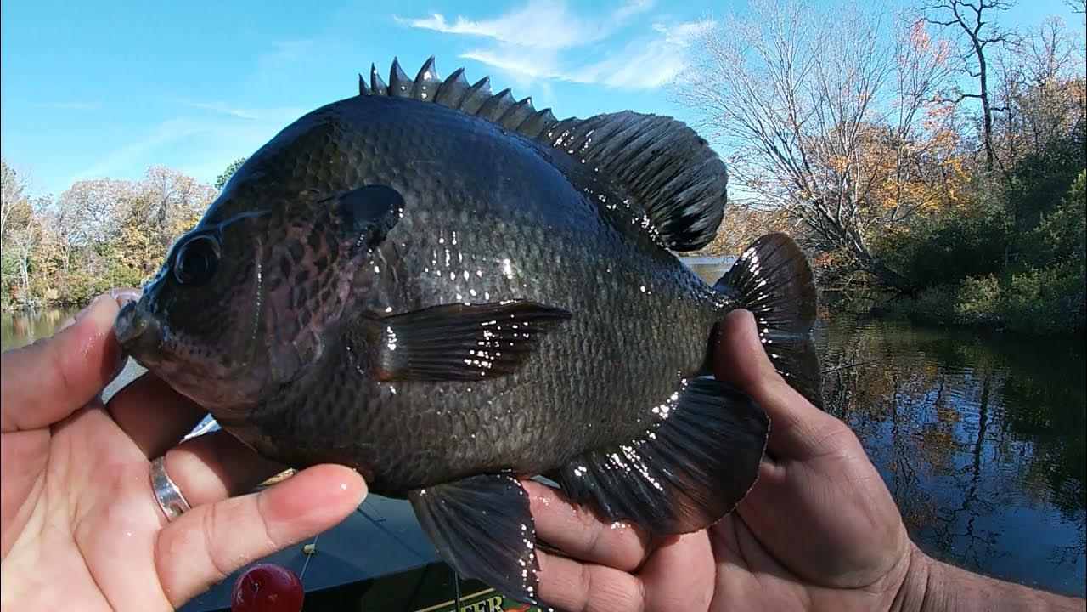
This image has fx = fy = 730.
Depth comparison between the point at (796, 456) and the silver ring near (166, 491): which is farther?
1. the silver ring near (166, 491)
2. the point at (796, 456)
2. the point at (796, 456)
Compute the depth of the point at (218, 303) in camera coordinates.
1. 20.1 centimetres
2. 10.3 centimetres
1. 20.1 centimetres
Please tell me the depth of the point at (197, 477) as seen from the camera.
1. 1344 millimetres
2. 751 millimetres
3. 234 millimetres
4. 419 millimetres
3. 234 millimetres
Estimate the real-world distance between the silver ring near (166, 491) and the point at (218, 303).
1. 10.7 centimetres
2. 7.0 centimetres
2. 7.0 centimetres
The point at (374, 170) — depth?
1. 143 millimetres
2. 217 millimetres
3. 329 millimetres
2. 217 millimetres
